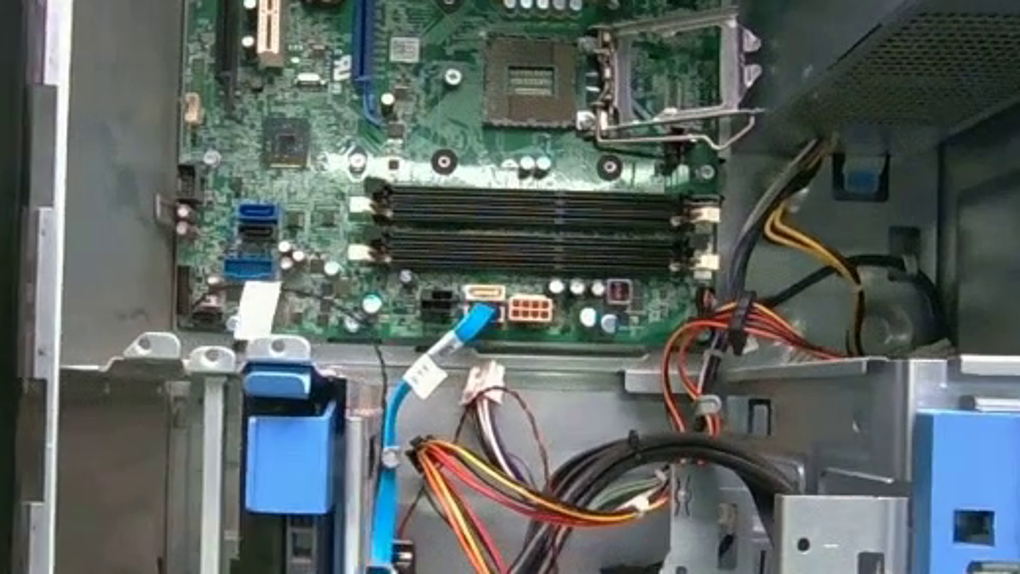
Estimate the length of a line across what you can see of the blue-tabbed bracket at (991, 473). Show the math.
Physical size ≈ 3.8 cm
Edge pixels: (991, 413), (991, 563)
Apparent size = 563 - 413 = 150 px
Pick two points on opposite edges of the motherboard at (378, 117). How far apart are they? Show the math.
Physical size ≈ 23.9 cm
Edge pixels: (181, 111), (719, 130)
Apparent size = sqrt((719 - 181)^2 + (130 - 111)^2) = 538 px
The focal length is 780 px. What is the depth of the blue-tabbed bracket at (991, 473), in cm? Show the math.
Distance = focal length * physical size / apparent size = 780 * 3.8 / 150 = 19.8 cm
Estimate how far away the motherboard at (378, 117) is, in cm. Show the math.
Distance = focal length * physical size / apparent size = 780 * 23.9 / 538 = 34.7 cm
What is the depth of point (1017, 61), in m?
0.26
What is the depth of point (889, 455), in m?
0.21
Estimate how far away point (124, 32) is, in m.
0.30
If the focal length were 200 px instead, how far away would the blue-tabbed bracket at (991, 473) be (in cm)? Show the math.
Distance = focal length * physical size / apparent size = 200 * 3.8 / 150 = 5.1 cm
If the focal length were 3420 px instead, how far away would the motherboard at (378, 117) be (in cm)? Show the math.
Distance = focal length * physical size / apparent size = 3420 * 23.9 / 538 = 151.9 cm
